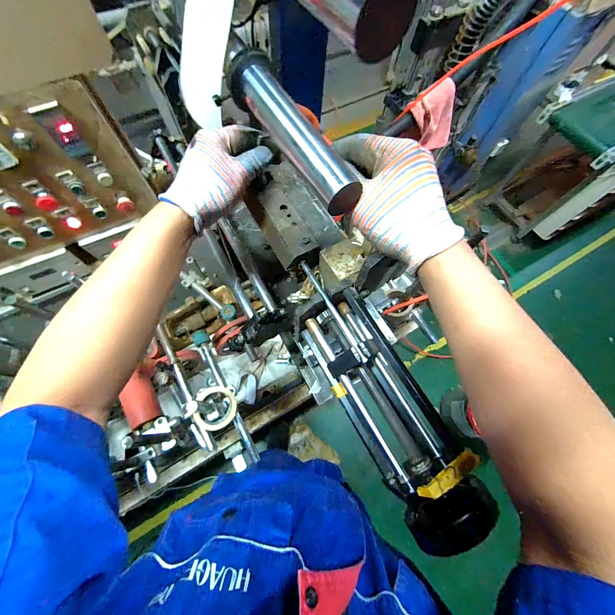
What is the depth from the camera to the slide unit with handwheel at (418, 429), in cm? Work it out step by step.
Opposite edges: (302, 262), (475, 546)
True span across the line of sight ≈ 41.4 cm
Span in the image = √((475 - 302)² + (546 - 262)²) = 333 px
Focal length ≈ 280 px
Distance = focal length × true span / span in the image = 280 × 41.4 / 333 = 34.8 cm
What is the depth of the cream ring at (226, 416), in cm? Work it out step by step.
Opposite edges: (214, 386), (214, 431)
True span across the line of sight ≈ 11.5 cm
Span in the image = 431 - 386 = 45 px
Distance = focal length × true span / span in the image = 280 × 11.5 / 45 = 71.6 cm
